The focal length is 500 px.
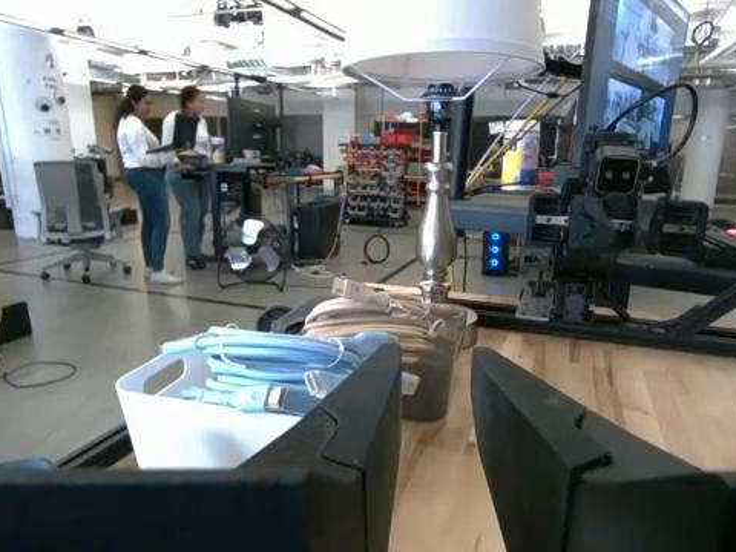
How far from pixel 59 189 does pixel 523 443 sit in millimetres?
5116

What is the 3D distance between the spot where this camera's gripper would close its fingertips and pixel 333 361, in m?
0.25

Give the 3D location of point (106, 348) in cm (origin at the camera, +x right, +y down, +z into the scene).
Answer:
(-140.3, 39.3, 272.4)

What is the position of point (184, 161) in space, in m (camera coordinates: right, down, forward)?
(-1.376, -0.860, 3.812)

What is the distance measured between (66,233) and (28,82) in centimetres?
132.3

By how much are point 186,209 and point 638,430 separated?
4022 millimetres

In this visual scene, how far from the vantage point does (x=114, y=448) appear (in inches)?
16.74

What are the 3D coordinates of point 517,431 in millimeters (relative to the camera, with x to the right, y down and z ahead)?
(23, 24, 75)

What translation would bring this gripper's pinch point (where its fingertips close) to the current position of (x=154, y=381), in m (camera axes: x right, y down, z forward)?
(-0.200, 0.071, 0.328)

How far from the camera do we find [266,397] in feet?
1.16

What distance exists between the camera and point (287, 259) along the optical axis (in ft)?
13.03

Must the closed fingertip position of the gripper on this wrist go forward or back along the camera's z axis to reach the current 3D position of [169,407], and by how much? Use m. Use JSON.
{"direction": "forward", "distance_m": 0.270}

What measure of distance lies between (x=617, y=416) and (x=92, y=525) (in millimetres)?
445

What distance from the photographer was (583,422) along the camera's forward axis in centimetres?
6.9

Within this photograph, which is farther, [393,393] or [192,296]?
[192,296]

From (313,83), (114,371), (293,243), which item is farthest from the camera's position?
(313,83)

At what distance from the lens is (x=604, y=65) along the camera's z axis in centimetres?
58.8

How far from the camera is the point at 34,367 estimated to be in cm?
258.2

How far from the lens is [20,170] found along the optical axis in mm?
4454

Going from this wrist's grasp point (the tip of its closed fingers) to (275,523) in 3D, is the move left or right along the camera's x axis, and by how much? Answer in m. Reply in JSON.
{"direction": "left", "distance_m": 0.022}

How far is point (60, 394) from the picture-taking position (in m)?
2.29

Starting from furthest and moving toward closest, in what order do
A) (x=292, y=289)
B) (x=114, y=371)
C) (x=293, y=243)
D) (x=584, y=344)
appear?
(x=293, y=243), (x=292, y=289), (x=114, y=371), (x=584, y=344)

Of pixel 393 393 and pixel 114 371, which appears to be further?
pixel 114 371

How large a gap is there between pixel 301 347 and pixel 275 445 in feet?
0.94

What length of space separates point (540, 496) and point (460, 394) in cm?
40.7

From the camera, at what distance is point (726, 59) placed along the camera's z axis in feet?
13.20

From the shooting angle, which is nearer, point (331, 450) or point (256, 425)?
point (331, 450)
